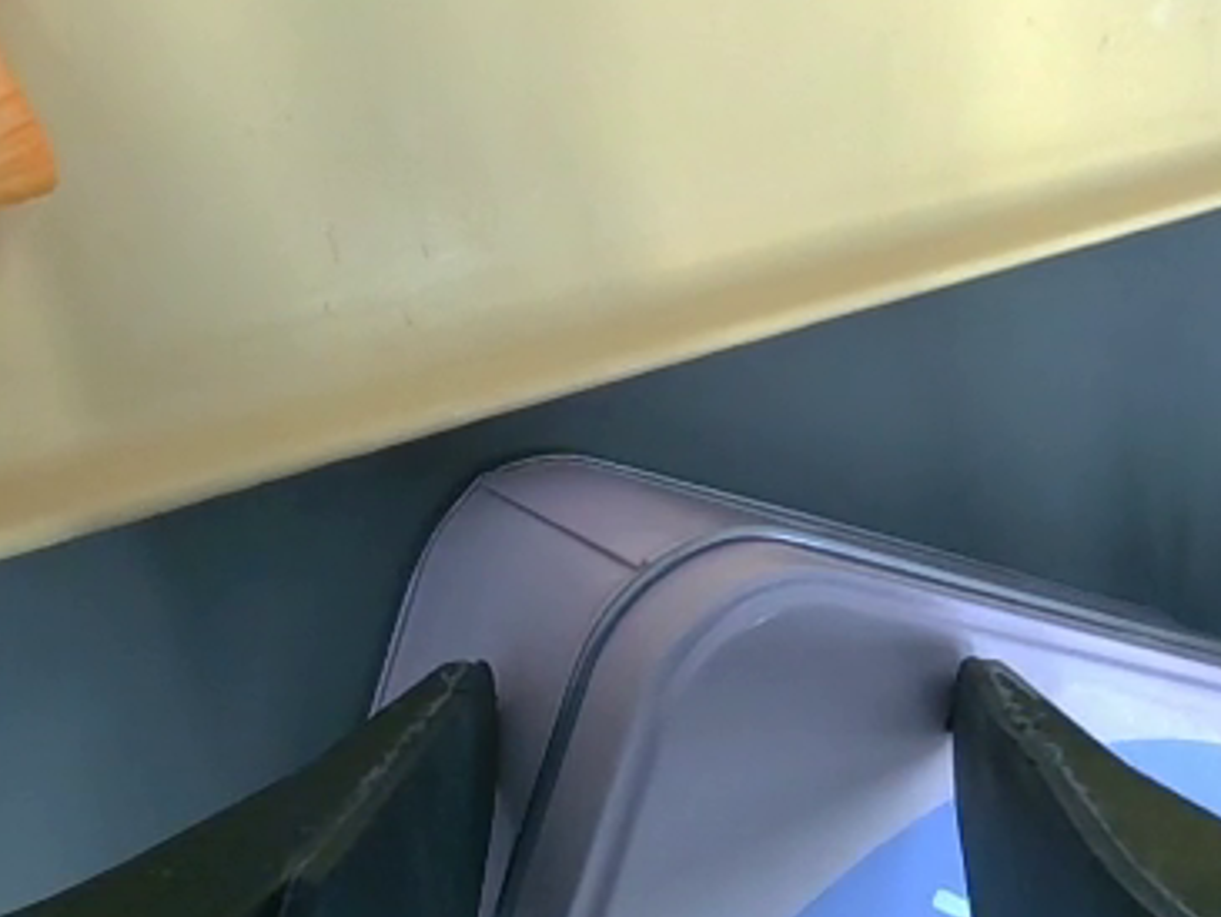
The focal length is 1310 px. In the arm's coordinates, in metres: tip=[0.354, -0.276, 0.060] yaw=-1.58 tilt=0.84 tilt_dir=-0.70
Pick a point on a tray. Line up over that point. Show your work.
Tray: at (476, 65)
Going straight down, the gripper lands at: (721, 695)
Gap right in the image ≈ -0.008 m
Gap up in the image ≈ 0.071 m
Image right, in the arm's axes = (cos(yaw), sin(yaw)) = (cos(-1.58), sin(-1.58)) = (-0.009, -1.000)
Image up, in the arm's axes = (-sin(yaw), cos(yaw)) = (1.000, -0.009)
Move = gap right * image right + gap up * image up = -0.008 * (-0.009, -1.000) + 0.071 * (1.000, -0.009) = (0.071, 0.007) m
Goal = tip + move = (0.354, -0.276) + (0.071, 0.007) = (0.425, -0.269) m
Length of the move = sqrt(0.071^2 + 0.007^2) = 0.071 m
Lined up before the move (within 0.02 m)? 0.071 >= 0.02, so no
